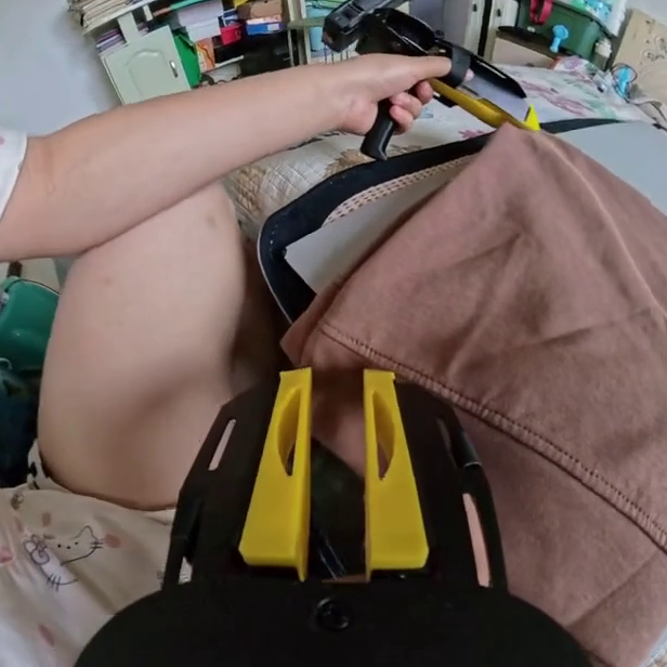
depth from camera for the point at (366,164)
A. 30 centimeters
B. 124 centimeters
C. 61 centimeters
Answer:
A.
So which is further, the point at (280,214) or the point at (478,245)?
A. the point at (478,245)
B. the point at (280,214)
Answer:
B.
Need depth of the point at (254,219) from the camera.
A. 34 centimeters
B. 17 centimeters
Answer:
A.
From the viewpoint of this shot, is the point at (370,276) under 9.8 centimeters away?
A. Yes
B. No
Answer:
B.
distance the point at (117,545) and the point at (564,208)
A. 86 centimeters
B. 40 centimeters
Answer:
B.
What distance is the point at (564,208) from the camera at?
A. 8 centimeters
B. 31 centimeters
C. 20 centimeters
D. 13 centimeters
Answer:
C.
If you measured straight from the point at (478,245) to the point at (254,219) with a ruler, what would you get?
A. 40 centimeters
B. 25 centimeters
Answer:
B.
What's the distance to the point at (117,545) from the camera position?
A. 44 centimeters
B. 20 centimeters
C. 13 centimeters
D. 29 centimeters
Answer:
C.
